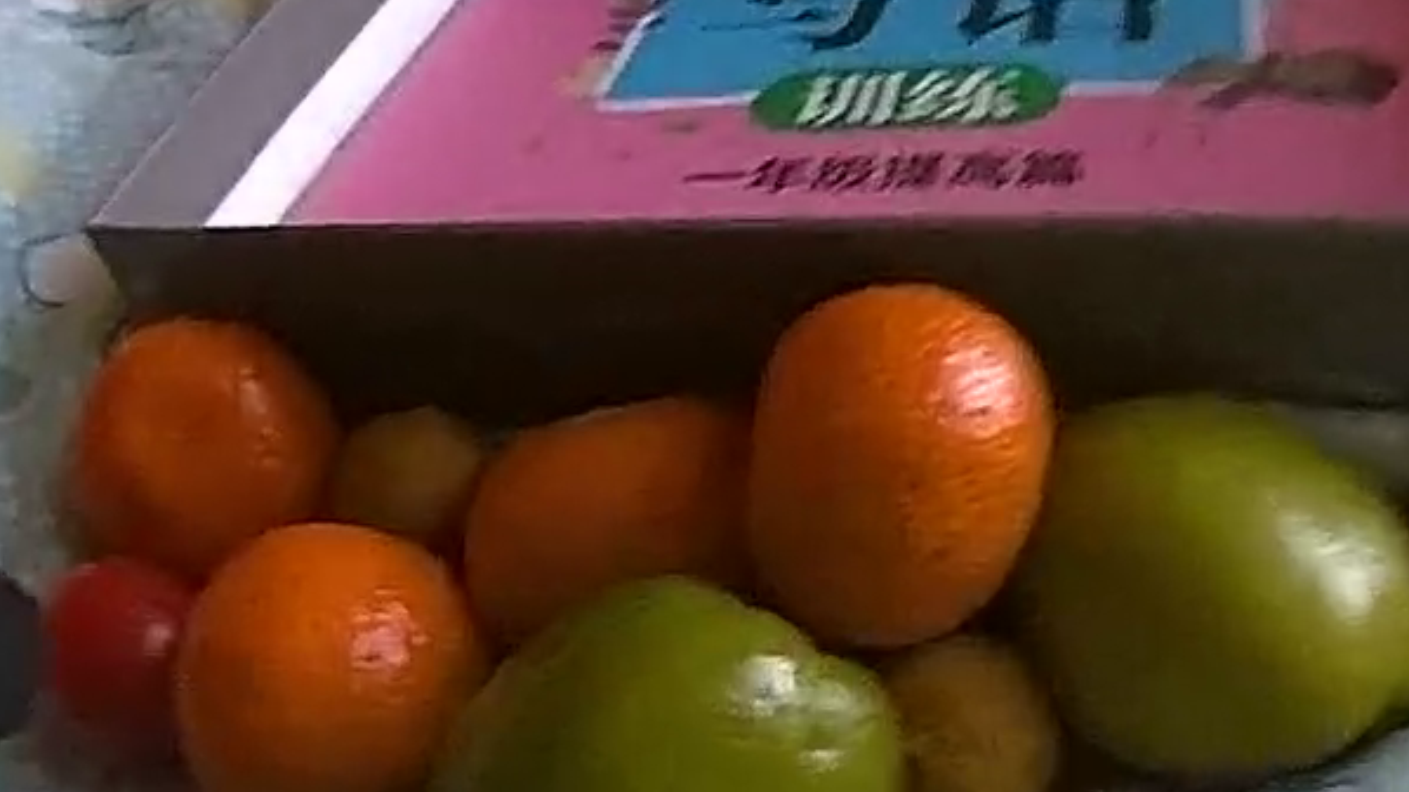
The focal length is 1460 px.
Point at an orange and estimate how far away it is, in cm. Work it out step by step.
Location: (901, 423)
Endpoints: (752, 447), (1041, 488)
Size in the image = √((1041 − 752)² + (488 − 447)²) = 292 px
Real size ≈ 3.0 cm
Distance from the camera = focal length × real size ÷ size in the image = 1460 × 3.0 ÷ 292 = 15.0 cm
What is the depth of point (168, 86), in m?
0.30
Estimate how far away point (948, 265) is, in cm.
15.9
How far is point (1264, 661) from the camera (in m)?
0.14
